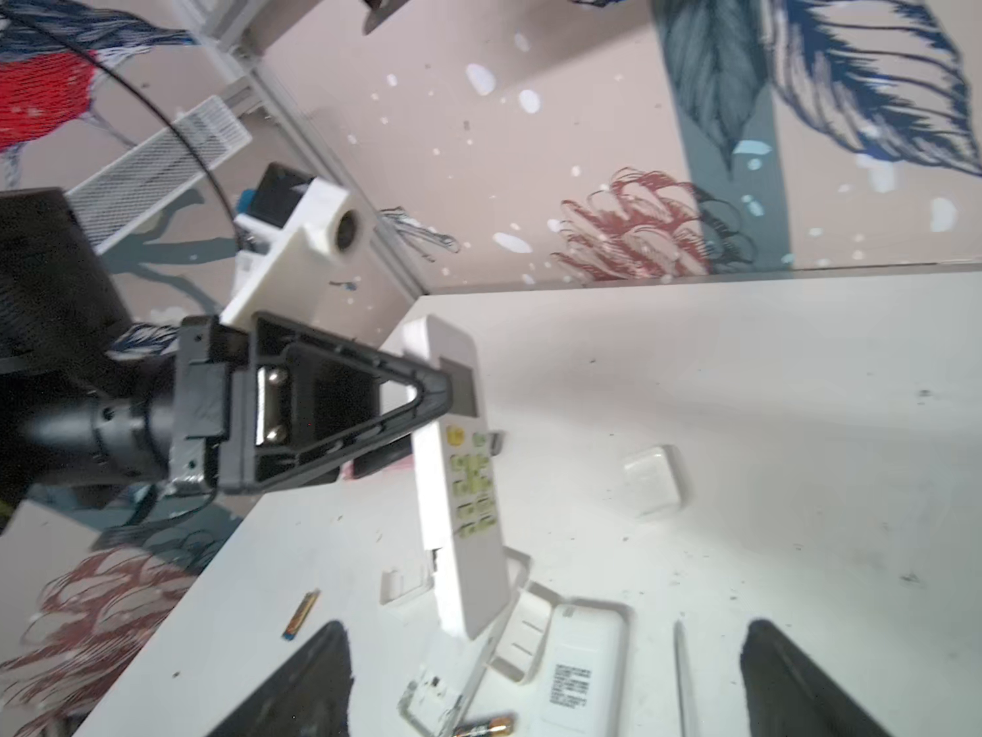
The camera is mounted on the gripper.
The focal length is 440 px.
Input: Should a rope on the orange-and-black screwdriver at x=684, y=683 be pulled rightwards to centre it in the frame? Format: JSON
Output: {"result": "no"}
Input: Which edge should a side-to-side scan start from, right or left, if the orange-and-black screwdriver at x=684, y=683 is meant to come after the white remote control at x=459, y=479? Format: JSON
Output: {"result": "left"}
